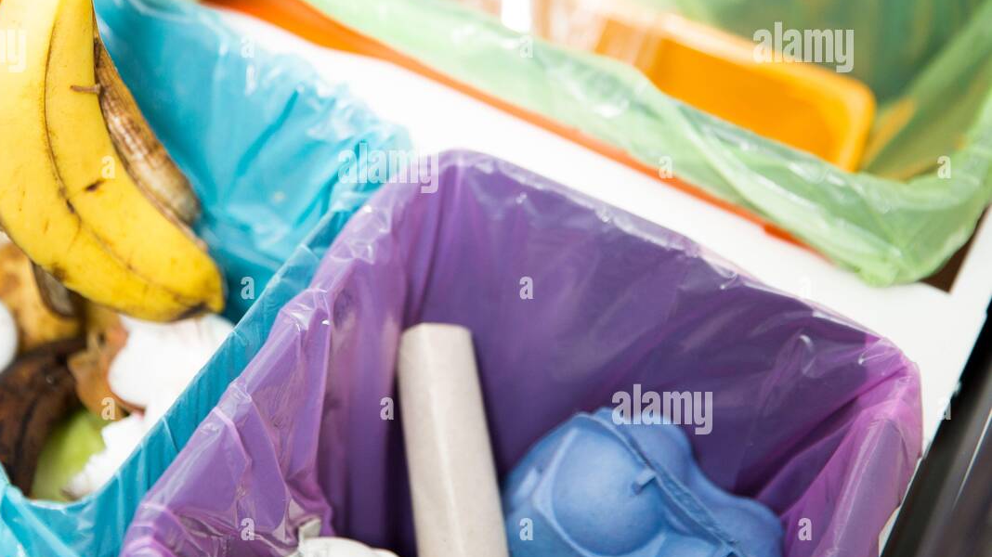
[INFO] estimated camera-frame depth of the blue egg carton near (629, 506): 71.1 cm
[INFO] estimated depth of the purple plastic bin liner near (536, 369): 77.8 cm
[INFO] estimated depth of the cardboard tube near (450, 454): 71.6 cm
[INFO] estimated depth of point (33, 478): 76.6 cm
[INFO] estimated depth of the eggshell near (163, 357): 76.3 cm
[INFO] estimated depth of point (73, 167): 71.7 cm
